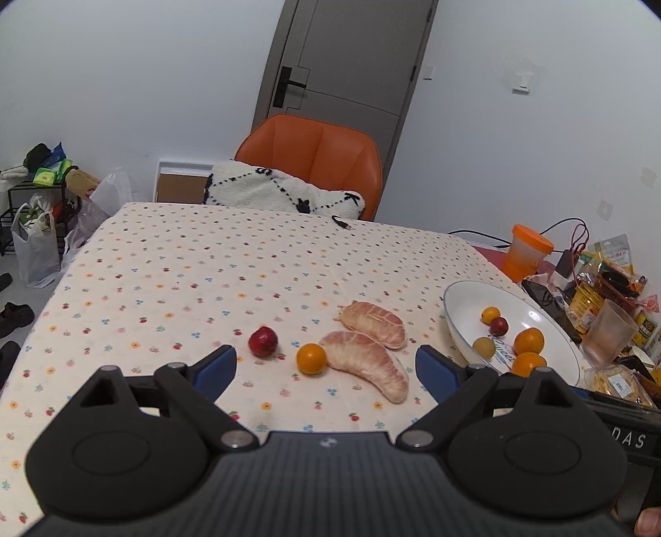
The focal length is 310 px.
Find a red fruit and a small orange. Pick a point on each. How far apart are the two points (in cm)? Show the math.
Red fruit: at (262, 343), depth ~ 23.9 cm
Small orange: at (310, 357), depth ~ 23.8 cm
Difference in the image plane ~ 4.0 cm
Depth difference = 23.9 - 23.8 = 0.1 cm
Distance = sqrt(difference in the image plane**2 + depth difference**2) = sqrt(4.0**2 + 0.1**2) = 4.0 cm
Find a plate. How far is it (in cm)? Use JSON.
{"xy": [464, 299], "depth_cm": 37.5}
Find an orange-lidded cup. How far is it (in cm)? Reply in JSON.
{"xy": [529, 248], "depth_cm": 52.5}
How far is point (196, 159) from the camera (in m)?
1.50
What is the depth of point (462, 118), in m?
1.26
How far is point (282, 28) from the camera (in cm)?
121.8
